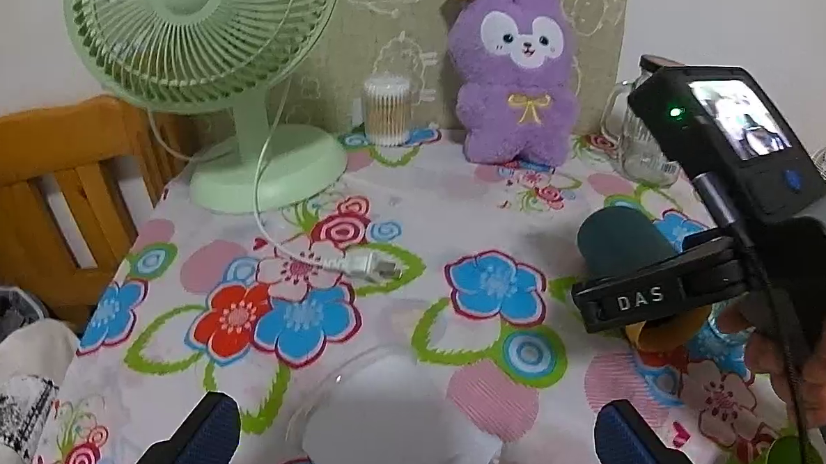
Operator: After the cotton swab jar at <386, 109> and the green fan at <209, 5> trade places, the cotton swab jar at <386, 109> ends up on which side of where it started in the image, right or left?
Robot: left
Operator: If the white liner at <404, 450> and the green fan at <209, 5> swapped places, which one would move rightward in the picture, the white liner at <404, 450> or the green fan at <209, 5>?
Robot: the green fan
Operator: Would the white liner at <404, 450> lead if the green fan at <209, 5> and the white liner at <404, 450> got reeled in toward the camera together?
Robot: yes
